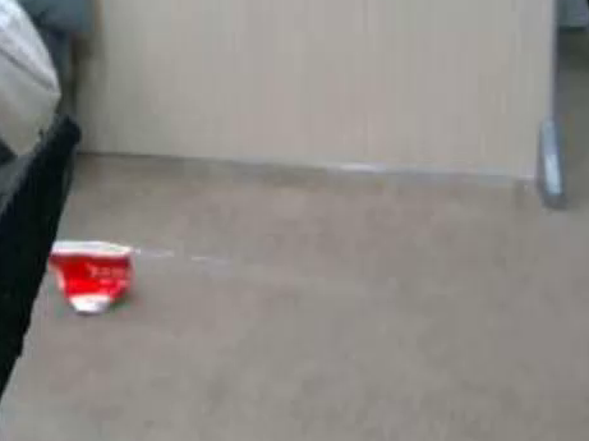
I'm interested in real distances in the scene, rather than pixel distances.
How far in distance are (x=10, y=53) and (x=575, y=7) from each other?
7.421 ft

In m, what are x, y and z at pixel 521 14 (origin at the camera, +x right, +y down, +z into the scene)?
(0.465, -0.316, 1.255)

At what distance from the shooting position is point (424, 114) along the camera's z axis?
1365 mm

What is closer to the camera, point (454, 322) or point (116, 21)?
point (454, 322)

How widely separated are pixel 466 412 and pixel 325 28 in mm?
785

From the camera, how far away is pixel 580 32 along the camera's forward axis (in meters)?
2.585

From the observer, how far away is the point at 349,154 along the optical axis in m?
1.439

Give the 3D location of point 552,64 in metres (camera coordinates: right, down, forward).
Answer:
(0.534, -0.242, 1.275)

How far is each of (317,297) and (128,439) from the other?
357 mm

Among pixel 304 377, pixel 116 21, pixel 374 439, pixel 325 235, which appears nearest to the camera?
pixel 374 439

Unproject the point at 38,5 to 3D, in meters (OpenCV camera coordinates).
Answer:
(-0.586, -0.369, 1.404)

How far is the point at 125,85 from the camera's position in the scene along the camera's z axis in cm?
154.9

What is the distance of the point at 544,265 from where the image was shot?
1.068m

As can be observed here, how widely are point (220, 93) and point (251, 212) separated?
0.300 meters

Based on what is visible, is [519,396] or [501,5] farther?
[501,5]

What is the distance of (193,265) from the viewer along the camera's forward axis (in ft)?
3.700

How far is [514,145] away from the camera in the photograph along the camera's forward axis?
1330mm

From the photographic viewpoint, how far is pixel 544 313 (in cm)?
95.4

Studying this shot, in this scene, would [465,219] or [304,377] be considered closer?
[304,377]

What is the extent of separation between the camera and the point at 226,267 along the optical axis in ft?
3.653

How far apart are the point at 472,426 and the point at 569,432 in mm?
111

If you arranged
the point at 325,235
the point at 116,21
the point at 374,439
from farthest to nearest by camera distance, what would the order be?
the point at 116,21 > the point at 325,235 > the point at 374,439

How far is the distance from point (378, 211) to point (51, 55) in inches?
32.19
